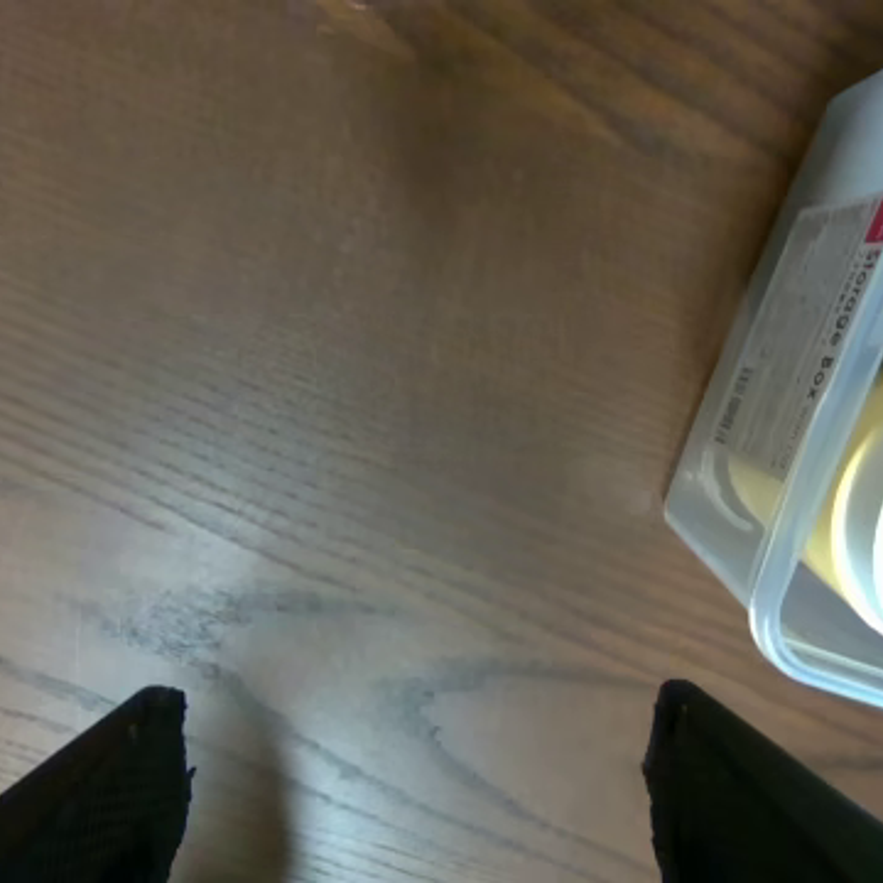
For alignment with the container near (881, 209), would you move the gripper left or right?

right

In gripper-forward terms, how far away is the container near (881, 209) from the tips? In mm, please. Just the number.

141

